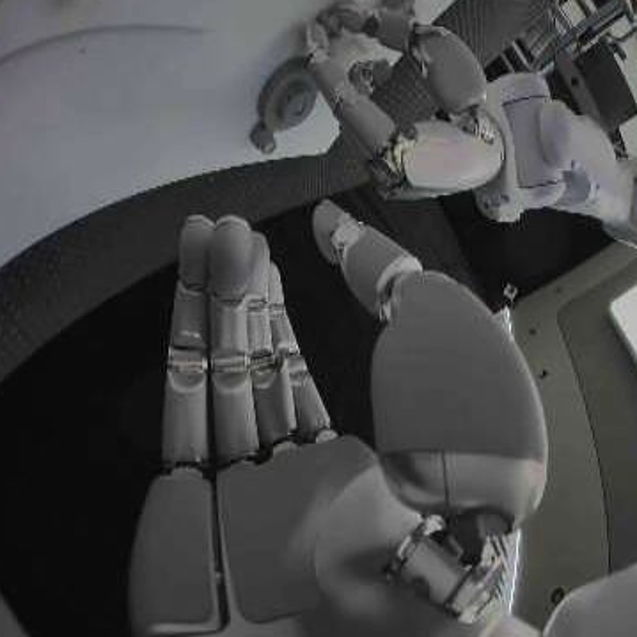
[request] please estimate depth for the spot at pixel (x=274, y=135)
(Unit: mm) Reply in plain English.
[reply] Depth: 210 millimeters.
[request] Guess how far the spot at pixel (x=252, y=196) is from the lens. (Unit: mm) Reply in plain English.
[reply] The depth is 300 millimeters.
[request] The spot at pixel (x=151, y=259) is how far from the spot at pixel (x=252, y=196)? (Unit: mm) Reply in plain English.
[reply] That's roughly 146 millimeters.
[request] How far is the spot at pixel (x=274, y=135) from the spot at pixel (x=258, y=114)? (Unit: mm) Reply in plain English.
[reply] My estimate is 39 millimeters.
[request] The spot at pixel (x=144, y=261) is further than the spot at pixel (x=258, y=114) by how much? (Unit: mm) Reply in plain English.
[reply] The spot at pixel (x=144, y=261) is farther by 50 millimeters.
